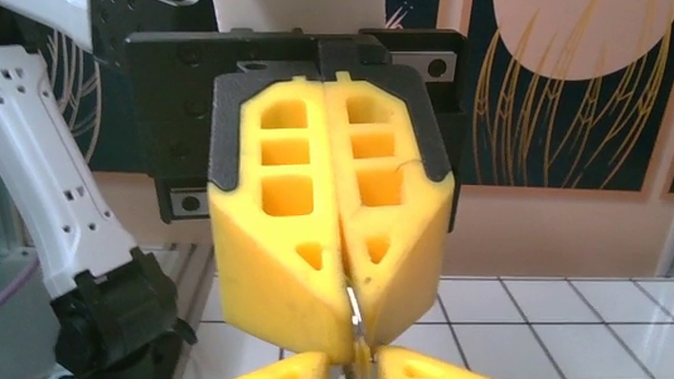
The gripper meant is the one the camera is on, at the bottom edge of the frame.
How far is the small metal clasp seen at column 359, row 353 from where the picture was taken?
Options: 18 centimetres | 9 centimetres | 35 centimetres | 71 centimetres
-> 9 centimetres
